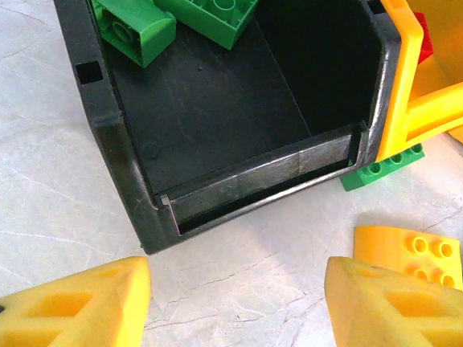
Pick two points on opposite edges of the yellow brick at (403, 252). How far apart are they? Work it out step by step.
True size ≈ 5.7 cm
Opposite edges: (354, 241), (461, 265)
Size in the image = √((461 − 354)² + (265 − 241)²) = 110 px
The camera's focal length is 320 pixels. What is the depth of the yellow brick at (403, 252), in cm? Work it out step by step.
Distance from the camera = focal length × true size / size in the image = 320 × 5.7 / 110 = 16.6 cm
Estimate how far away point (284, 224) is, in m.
0.17
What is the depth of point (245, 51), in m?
0.20
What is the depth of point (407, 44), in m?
0.13
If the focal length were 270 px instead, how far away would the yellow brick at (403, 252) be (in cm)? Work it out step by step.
Distance from the camera = focal length × true size / size in the image = 270 × 5.7 / 110 = 14.0 cm
